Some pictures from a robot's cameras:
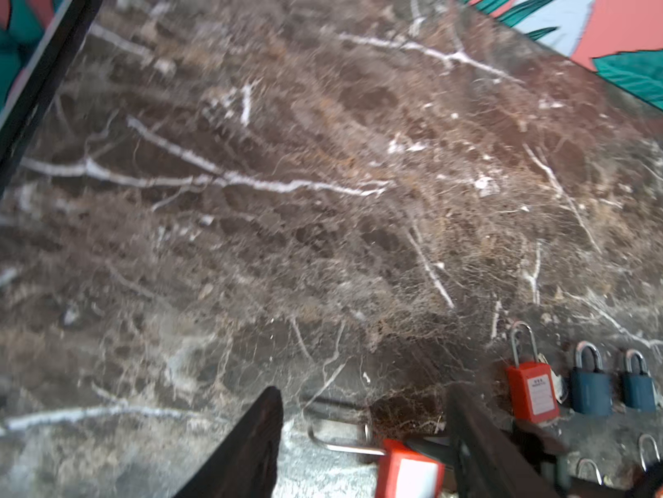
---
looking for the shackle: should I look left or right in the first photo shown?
Right
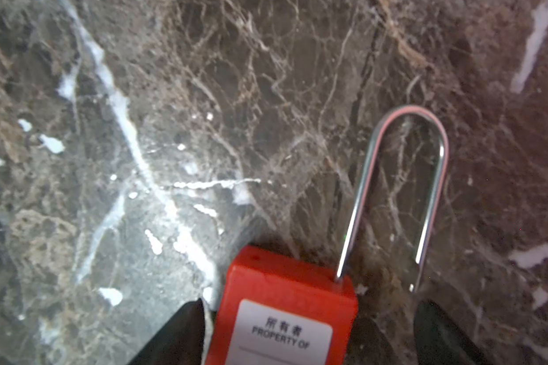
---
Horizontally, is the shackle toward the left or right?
Right
